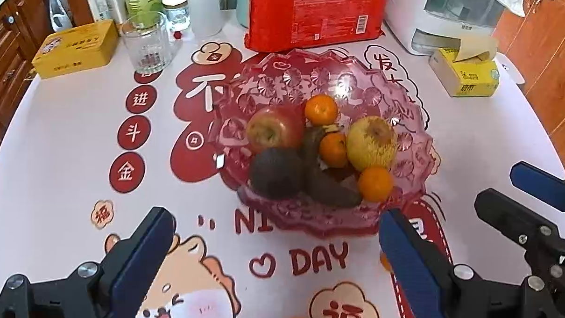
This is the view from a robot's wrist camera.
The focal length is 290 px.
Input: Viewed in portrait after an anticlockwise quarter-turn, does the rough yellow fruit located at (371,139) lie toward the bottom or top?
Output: Top
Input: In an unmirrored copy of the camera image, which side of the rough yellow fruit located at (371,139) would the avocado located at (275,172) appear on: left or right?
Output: Left
